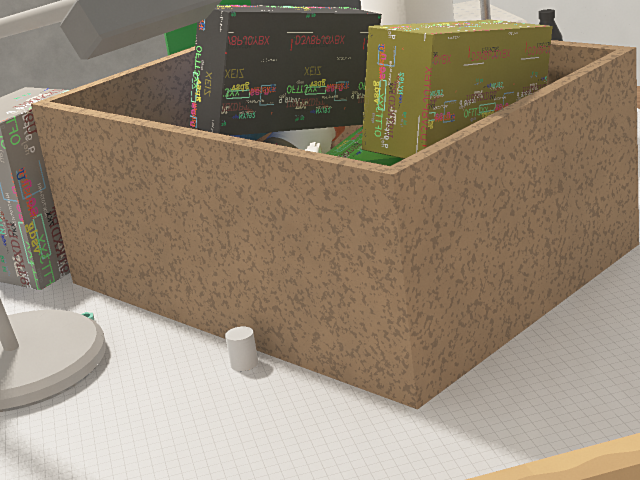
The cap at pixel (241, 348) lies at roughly 33.0 inches from the camera.
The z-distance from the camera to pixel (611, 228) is 36.2 inches.
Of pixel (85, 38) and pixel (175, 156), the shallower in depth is pixel (85, 38).
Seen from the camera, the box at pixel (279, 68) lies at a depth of 35.0 inches.
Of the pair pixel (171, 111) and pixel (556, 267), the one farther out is pixel (171, 111).
